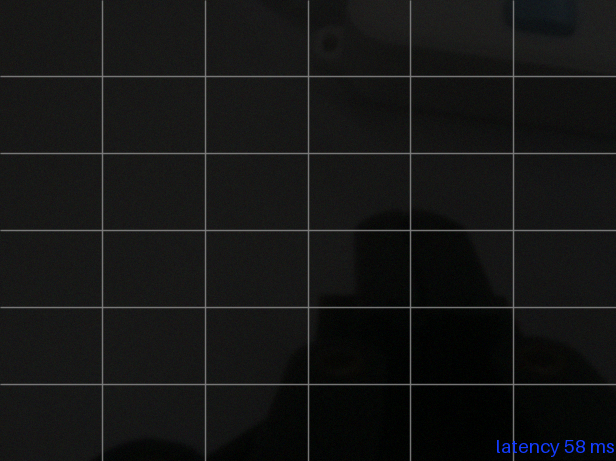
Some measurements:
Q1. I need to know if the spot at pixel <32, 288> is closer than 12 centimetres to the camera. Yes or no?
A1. no

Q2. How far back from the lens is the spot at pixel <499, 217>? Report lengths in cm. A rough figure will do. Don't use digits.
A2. sixteen centimetres

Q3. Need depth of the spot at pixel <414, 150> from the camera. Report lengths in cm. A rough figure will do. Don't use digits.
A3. seventeen centimetres

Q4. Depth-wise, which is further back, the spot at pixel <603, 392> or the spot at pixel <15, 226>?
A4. the spot at pixel <15, 226>

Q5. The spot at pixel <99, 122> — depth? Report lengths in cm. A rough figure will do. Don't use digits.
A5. eighteen centimetres

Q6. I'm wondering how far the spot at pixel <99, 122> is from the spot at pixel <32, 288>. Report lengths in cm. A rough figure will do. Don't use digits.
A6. five centimetres

